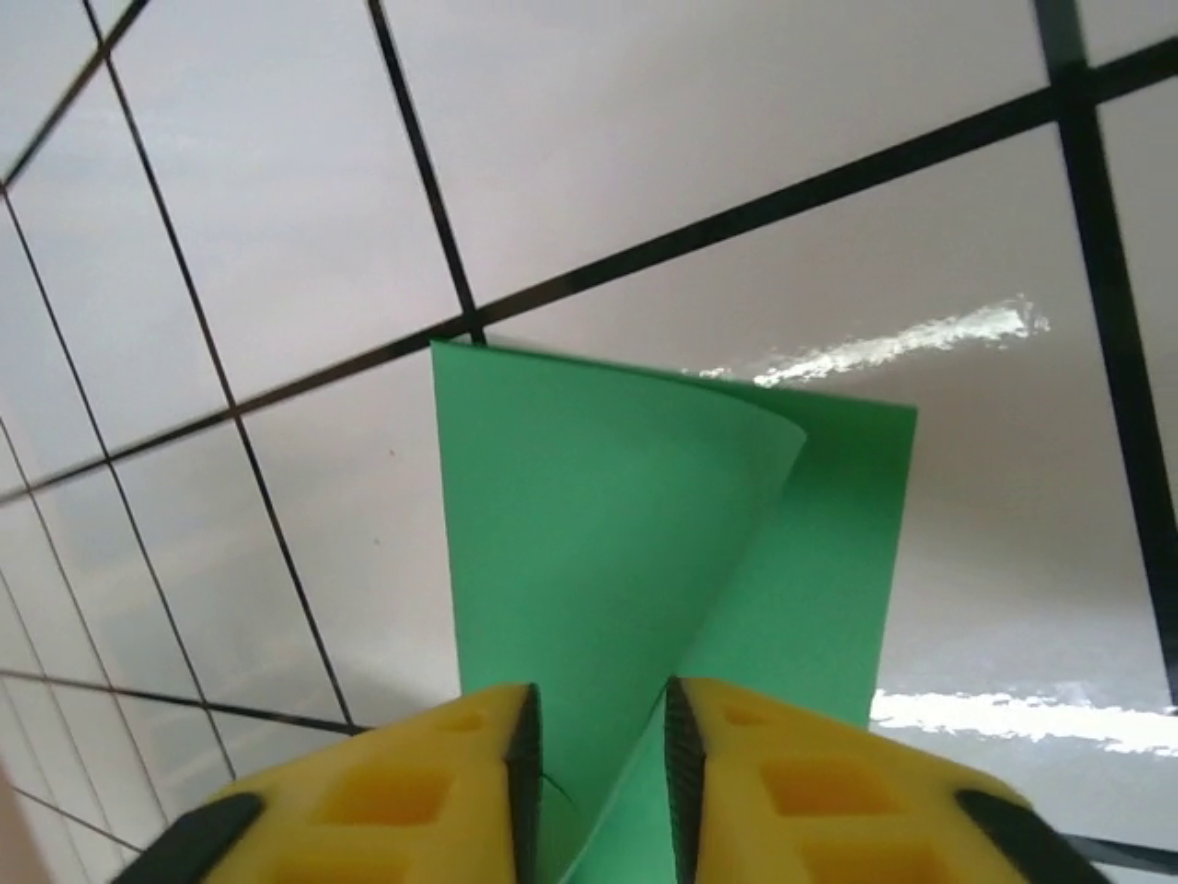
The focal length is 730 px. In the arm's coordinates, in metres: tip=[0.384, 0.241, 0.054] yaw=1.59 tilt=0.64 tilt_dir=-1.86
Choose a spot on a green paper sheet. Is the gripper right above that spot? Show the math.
Green paper sheet: pixel (652, 525)
Spot straight below the gripper: (732, 601)
Offset right in the image ≈ -0.016 m
Offset up in the image ≈ 0.010 m
Image right, in the arm's axes = (cos(yaw), sin(yaw)) = (cos(1.59), sin(1.59)) = (-0.019, 1.000)
Image up, in the arm's axes = (-sin(yaw), cos(yaw)) = (-1.000, -0.019)
Move = offset right × image right + offset up × image up = -0.016 × (-0.019, 1.000) + 0.010 × (-1.000, -0.019) = (-0.010, -0.016) m
Goal = tip + move = (0.384, 0.241) + (-0.010, -0.016) = (0.374, 0.225) m
Distance to move = √((-0.010)² + (-0.016)²) = 0.019 m
Lined up (within 0.02 m)? 0.019 < 0.02, so yes
